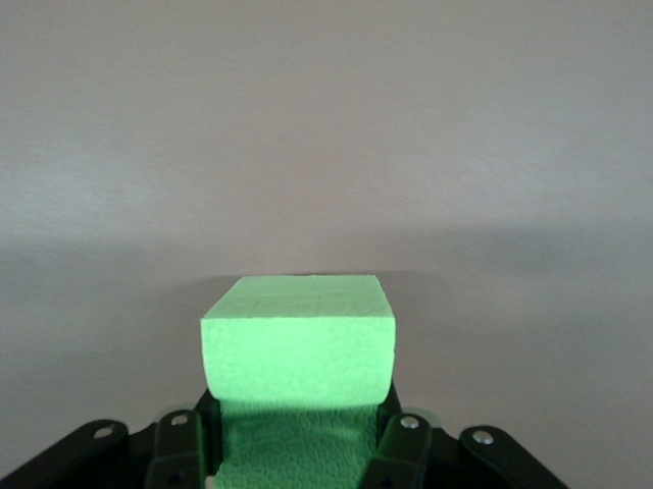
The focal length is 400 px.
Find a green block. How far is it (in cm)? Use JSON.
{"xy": [304, 341], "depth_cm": 12.3}
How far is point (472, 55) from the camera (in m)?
0.218
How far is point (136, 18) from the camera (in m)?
0.204
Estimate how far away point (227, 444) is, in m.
0.126
